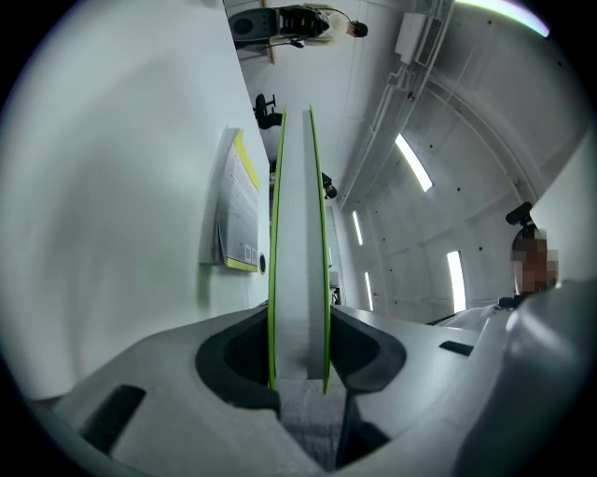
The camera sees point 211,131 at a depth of seventeen centimetres.
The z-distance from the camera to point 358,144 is three hundred forty-six centimetres.
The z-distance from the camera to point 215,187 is nineteen centimetres.
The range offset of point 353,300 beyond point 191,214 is four hundred seventy centimetres.
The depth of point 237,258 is twenty-three centimetres.
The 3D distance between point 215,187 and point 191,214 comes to six centimetres.
